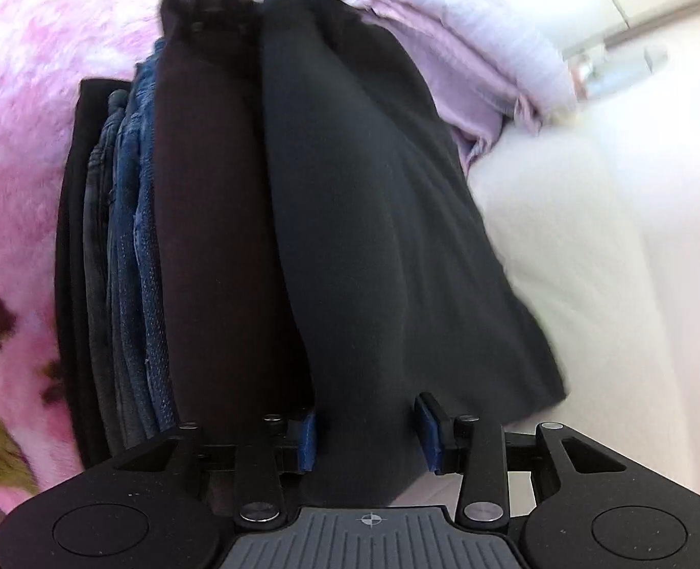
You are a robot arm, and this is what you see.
farther from camera: the point at (450, 464) than the point at (207, 372)?
A. Yes
B. No
B

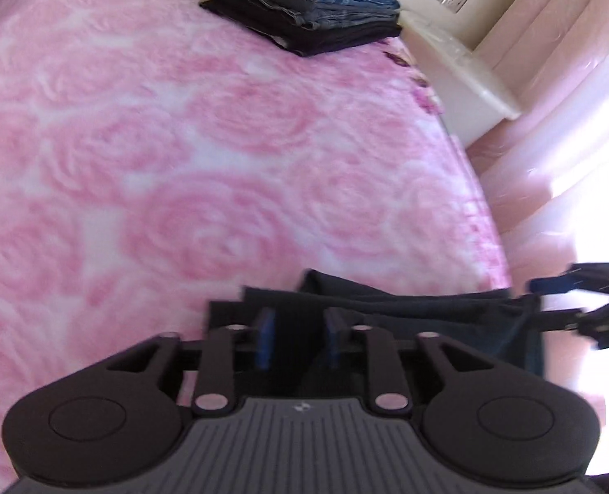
farther from camera: the point at (408, 239) than the point at (348, 79)?
A. Yes
B. No
B

